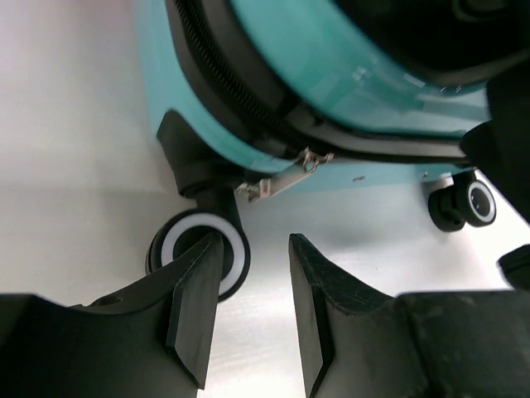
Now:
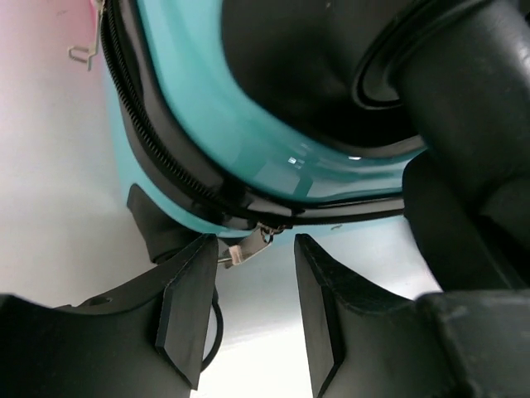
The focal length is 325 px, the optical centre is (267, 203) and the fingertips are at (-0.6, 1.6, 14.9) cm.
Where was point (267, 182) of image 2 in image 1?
[326, 100]
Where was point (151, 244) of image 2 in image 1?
[181, 177]
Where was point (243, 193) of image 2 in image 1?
[298, 112]
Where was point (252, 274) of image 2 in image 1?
[273, 217]
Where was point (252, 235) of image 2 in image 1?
[292, 166]
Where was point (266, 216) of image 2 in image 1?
[314, 142]
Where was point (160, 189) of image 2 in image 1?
[207, 109]
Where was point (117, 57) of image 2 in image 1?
out of view
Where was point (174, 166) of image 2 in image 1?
[229, 81]
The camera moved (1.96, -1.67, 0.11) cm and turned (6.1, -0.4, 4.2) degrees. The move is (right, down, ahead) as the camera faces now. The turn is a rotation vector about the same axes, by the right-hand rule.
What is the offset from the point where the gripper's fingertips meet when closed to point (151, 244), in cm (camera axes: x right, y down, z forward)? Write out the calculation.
Match in image 1: (181, 177)
Lens distortion: small
Without the rotation = (181, 177) rotated by (-6.1, 0.4, -4.2) degrees = (183, 218)
Parallax in x = 183 - 151 = 32 px
Pixels from centre = 183 - 267 = -84 px
Depth = (focal length · move right - pixels from centre · move ahead) / parallax = (325 · 1.96 - (-84) · 0.11) / 32 = (637 - (-9.24)) / 32 = 646.24 / 32 = 20.2 cm
Right of the camera = (x - centre x) · depth / focal length = (151 - 267) · 20.2 / 325 = -7.2 cm
Down from the camera = (y - centre y) · depth / focal length = (244 - 203) · 20.2 / 325 = 2.5 cm
From the fingertips = (right, down, depth) - fingertips = (-7.2, 2.5, 20.2) - (-0.6, 1.6, 14.9) = (-6.6, 0.9, 5.3) cm
If I closed now, would that point be between the fingertips? no
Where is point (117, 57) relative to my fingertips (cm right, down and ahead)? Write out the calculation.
Match in image 1: out of view, so can't triangulate
Depth by eye ≈ 13.2 cm
Right of the camera = (x - centre x) · depth / focal length = (117 - 267) · 13.2 / 325 = -6.1 cm
Down from the camera = (y - centre y) · depth / focal length = (57 - 203) · 13.2 / 325 = -5.9 cm
From the fingertips = (right, down, depth) - fingertips = (-6.1, -5.9, 13.2) - (-0.6, 1.6, 14.9) = (-5.5, -7.5, -1.7) cm
If I closed now, would that point be between the fingertips? no
